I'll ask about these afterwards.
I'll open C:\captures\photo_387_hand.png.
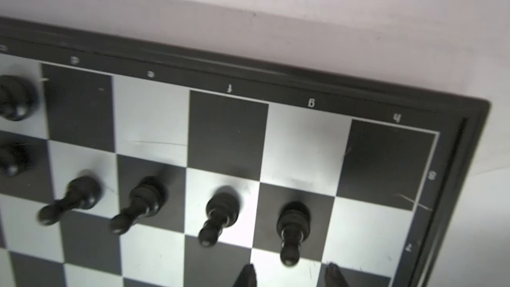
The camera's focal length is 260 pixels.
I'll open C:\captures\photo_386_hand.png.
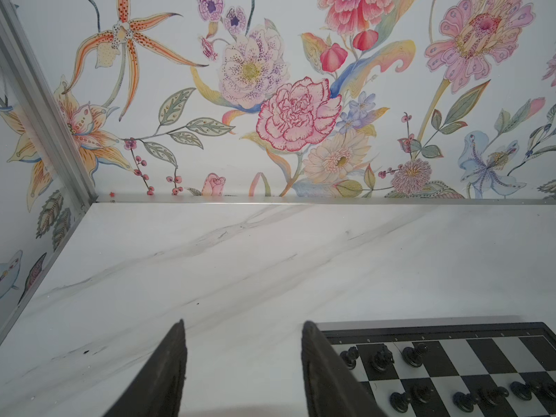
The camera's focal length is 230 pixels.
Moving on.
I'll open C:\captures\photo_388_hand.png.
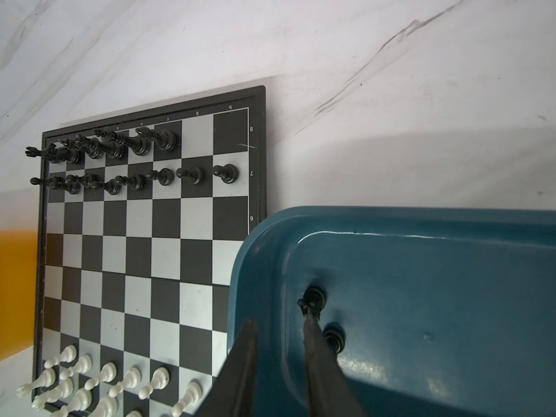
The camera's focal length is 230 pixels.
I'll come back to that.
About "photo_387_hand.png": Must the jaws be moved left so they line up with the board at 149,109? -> Yes
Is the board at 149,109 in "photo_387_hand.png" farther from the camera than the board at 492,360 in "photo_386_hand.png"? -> No
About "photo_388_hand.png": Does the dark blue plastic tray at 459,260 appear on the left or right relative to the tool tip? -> Right
